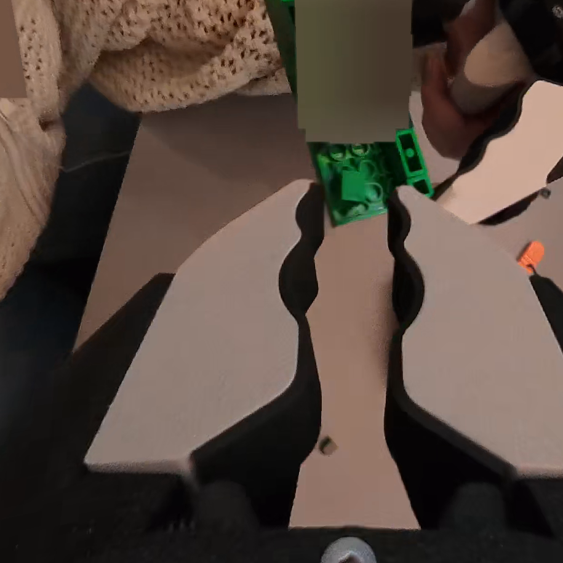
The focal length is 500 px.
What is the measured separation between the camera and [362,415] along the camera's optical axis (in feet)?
1.323

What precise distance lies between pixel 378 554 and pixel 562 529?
0.072 feet

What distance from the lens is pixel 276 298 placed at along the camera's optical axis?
0.090 metres

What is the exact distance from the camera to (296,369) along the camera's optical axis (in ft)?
0.254

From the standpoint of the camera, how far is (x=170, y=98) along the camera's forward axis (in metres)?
0.353

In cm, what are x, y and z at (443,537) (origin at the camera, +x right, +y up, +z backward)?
(1.8, -2.7, -5.4)

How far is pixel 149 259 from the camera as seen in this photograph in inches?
15.32

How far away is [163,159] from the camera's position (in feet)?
1.280

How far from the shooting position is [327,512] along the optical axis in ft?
1.311

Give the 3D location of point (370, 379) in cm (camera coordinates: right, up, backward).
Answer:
(7.5, -7.6, -40.4)

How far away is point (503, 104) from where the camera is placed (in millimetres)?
214

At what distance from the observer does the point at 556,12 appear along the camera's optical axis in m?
0.170

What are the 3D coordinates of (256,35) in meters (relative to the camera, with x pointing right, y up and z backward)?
(-0.014, 0.153, -0.295)
